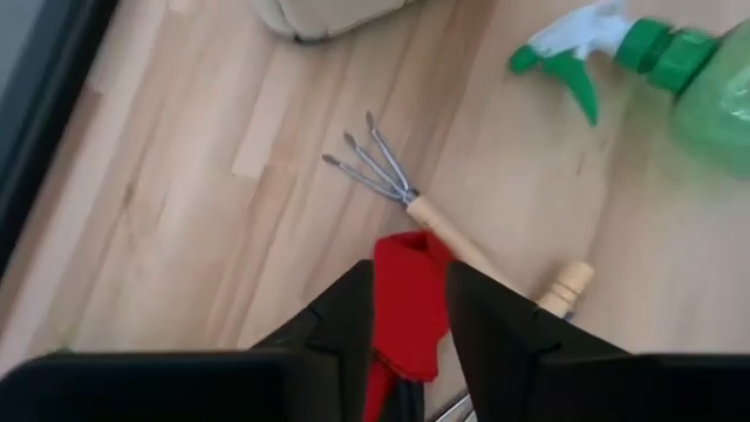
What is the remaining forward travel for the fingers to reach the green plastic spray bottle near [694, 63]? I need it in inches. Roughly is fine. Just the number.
5

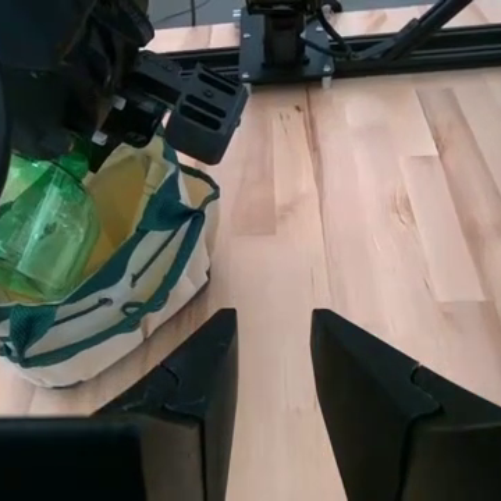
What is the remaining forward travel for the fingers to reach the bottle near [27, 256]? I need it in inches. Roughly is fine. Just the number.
7

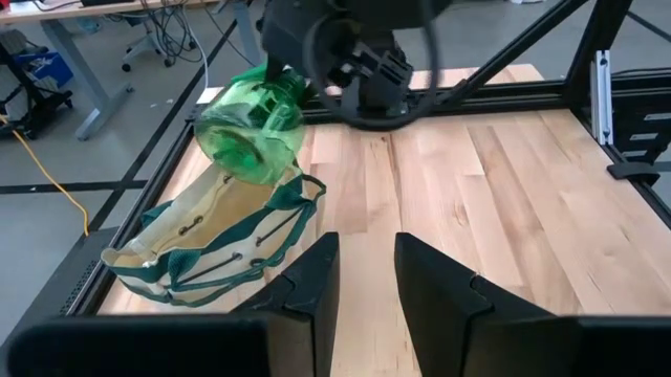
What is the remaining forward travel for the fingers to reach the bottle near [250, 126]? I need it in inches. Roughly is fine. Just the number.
7

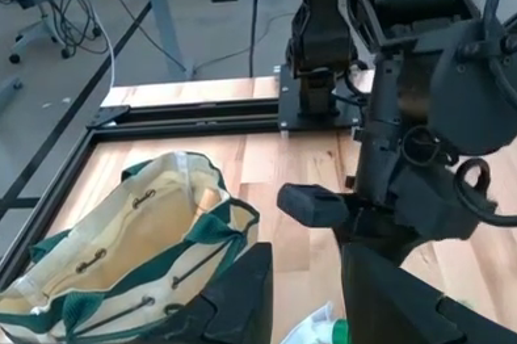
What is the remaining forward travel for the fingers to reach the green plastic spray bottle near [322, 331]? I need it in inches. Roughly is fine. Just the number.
9

